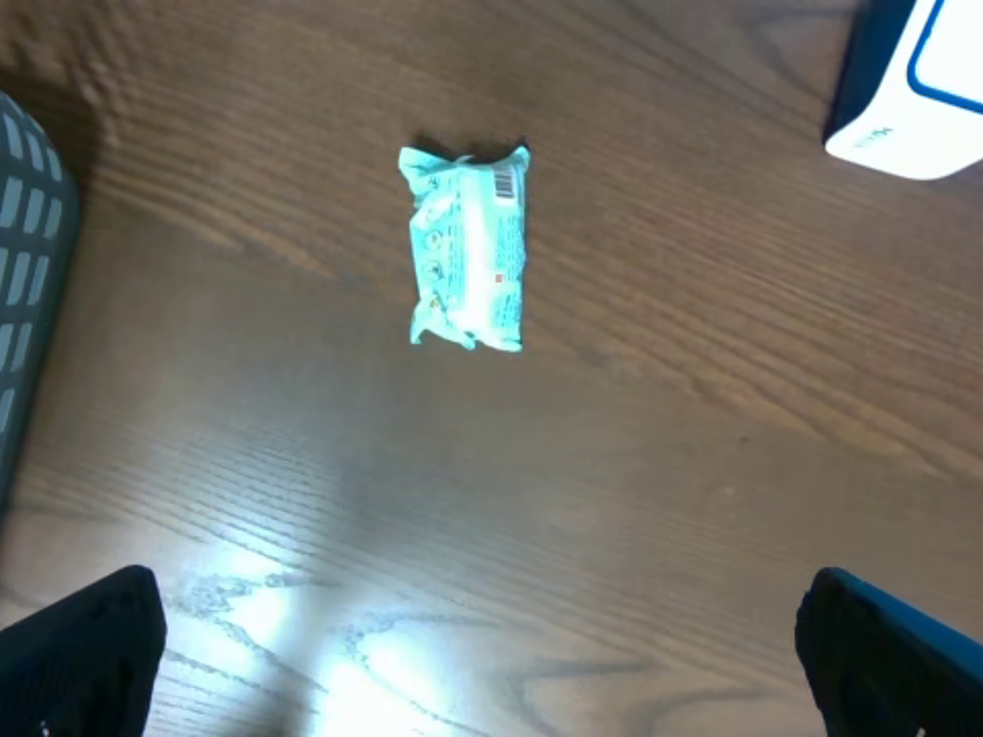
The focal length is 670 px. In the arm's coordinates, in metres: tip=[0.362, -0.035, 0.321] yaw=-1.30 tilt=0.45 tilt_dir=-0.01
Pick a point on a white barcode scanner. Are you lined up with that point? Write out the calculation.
White barcode scanner: pixel (945, 54)
Spot straight below the gripper: (403, 405)
Gap right in the picture ~ 0.299 m
Gap up in the picture ~ 0.206 m
Picture right, in the arm's axes = (cos(yaw), sin(yaw)) = (cos(-1.30), sin(-1.30)) = (0.267, -0.964)
Picture up, in the arm's axes = (-sin(yaw), cos(yaw)) = (0.964, 0.267)
Move = gap right * picture right + gap up * picture up = 0.299 * (0.267, -0.964) + 0.206 * (0.964, 0.267) = (0.278, -0.233) m
New position = tip + move = (0.362, -0.035) + (0.278, -0.233) = (0.640, -0.268) m
Distance to move = sqrt(0.278**2 + (-0.233)**2) = 0.363 m
Lined up (within 0.02 m)? 0.363 >= 0.02, so no
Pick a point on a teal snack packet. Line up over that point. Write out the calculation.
Teal snack packet: pixel (465, 224)
Spot straight below the gripper: (403, 405)
Gap right in the picture ~ 0.034 m
Gap up in the picture ~ 0.109 m
Picture right, in the arm's axes = (cos(yaw), sin(yaw)) = (cos(-1.30), sin(-1.30)) = (0.267, -0.964)
Picture up, in the arm's axes = (-sin(yaw), cos(yaw)) = (0.964, 0.267)
Move = gap right * picture right + gap up * picture up = 0.034 * (0.267, -0.964) + 0.109 * (0.964, 0.267) = (0.114, -0.004) m
New position = tip + move = (0.362, -0.035) + (0.114, -0.004) = (0.476, -0.039) m
Distance to move = sqrt(0.114**2 + (-0.004)**2) = 0.114 m
Lined up before the move (within 0.02 m)? 0.114 >= 0.02, so no
